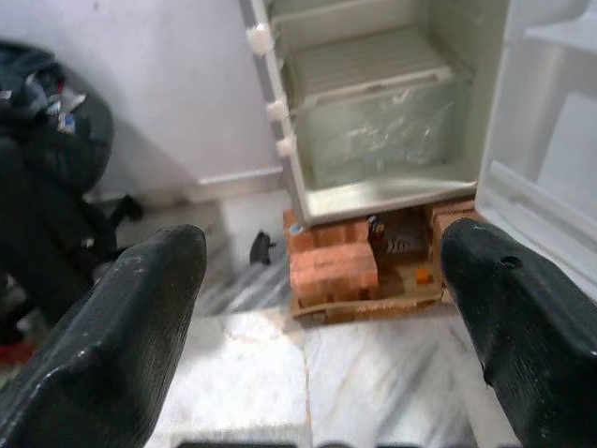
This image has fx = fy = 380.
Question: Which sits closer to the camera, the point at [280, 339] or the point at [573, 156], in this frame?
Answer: the point at [573, 156]

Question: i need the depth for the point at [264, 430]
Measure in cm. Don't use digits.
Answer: seventy-nine centimetres

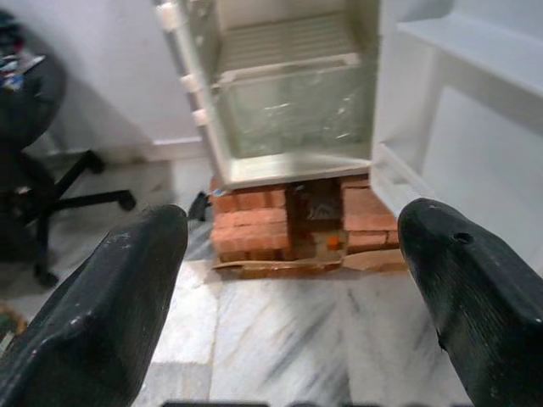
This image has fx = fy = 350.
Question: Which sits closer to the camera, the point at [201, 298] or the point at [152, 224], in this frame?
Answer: the point at [152, 224]

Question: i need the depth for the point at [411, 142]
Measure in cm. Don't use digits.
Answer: sixty-three centimetres

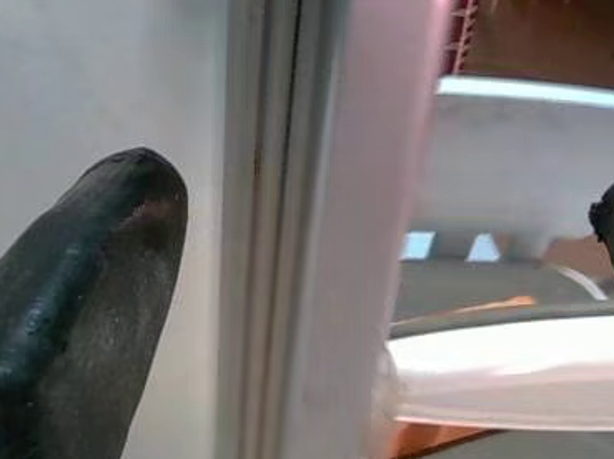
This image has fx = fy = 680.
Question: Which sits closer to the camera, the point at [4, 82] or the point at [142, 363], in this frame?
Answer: the point at [142, 363]

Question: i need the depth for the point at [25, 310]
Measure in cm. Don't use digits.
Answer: six centimetres

